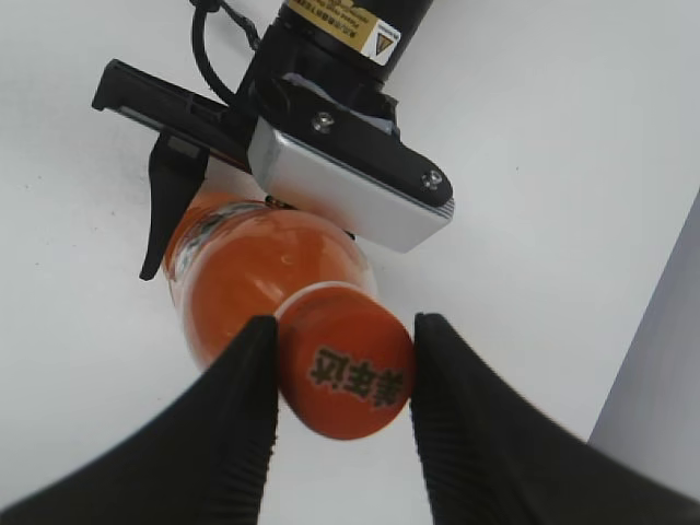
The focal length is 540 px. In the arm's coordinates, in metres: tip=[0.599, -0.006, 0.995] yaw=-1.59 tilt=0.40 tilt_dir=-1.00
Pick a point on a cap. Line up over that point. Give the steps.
Cap: at (345, 373)
Spot straight below the gripper: (347, 355)
Gap right in the image ≈ -0.005 m
Gap up in the image ≈ 0.002 m
Image right, in the arm's axes = (cos(yaw), sin(yaw)) = (cos(-1.59), sin(-1.59)) = (-0.019, -1.000)
Image up, in the arm's axes = (-sin(yaw), cos(yaw)) = (1.000, -0.019)
Move = gap right × image right + gap up × image up = -0.005 × (-0.019, -1.000) + 0.002 × (1.000, -0.019) = (0.002, 0.005) m
New position = tip + move = (0.599, -0.006) + (0.002, 0.005) = (0.601, -0.001) m
Distance to move = √(0.002² + 0.005²) = 0.005 m
Already lined up (within 0.02 m)? 0.005 < 0.02, so yes
